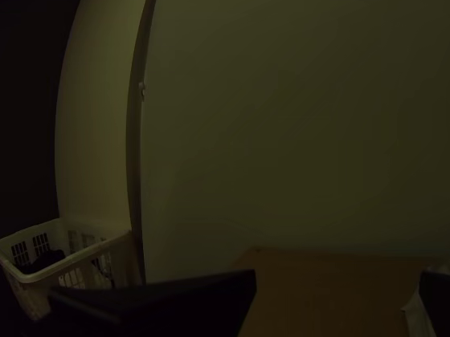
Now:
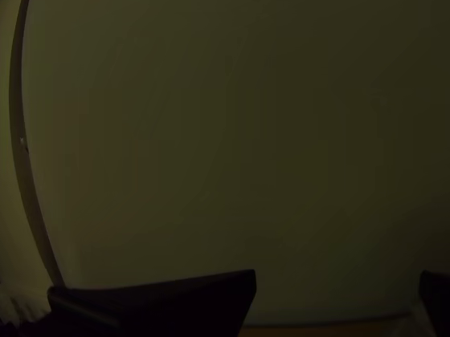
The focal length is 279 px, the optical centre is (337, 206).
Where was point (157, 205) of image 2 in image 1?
[267, 127]
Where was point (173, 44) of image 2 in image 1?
[298, 21]
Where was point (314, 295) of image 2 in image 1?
[382, 218]
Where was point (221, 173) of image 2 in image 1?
[326, 107]
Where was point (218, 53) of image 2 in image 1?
[332, 30]
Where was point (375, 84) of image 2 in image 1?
[436, 61]
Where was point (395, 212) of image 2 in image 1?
out of view
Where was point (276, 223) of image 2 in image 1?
[362, 149]
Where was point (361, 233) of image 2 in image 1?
[424, 166]
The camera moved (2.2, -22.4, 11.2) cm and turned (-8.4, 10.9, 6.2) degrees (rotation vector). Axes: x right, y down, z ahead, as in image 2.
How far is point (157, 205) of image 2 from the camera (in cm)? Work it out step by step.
In image 1: (267, 127)
Lens distortion: too large to triangulate
Depth by eye ~ 38.8 cm
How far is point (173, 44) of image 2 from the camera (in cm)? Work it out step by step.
In image 1: (298, 21)
Lens distortion: too large to triangulate
Depth by eye ~ 31.1 cm
